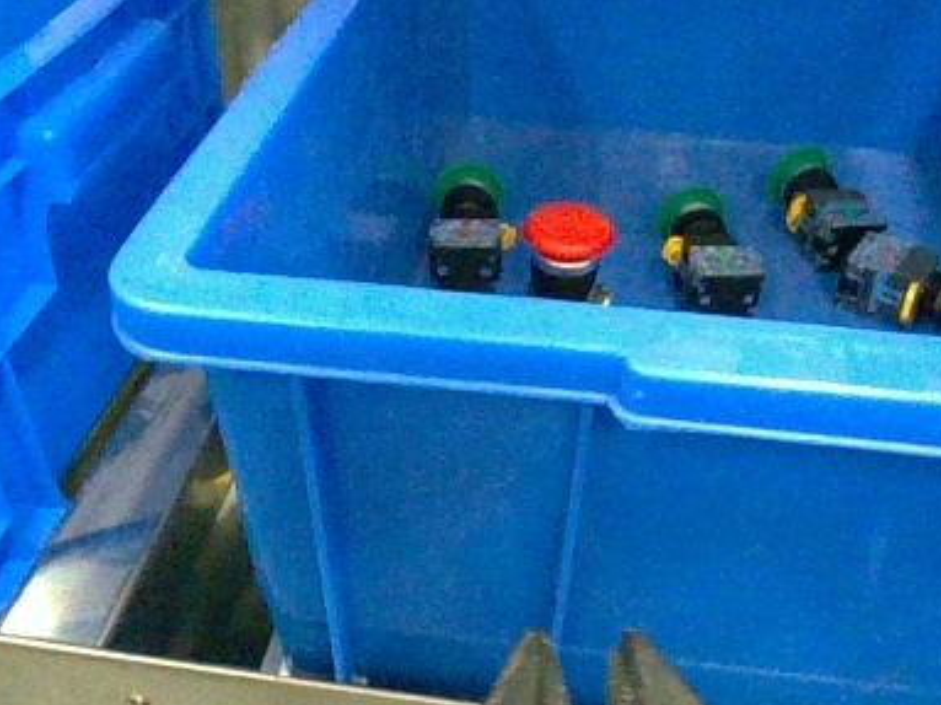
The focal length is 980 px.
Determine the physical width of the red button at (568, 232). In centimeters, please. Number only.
4.4

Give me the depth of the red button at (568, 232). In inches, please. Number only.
18.7

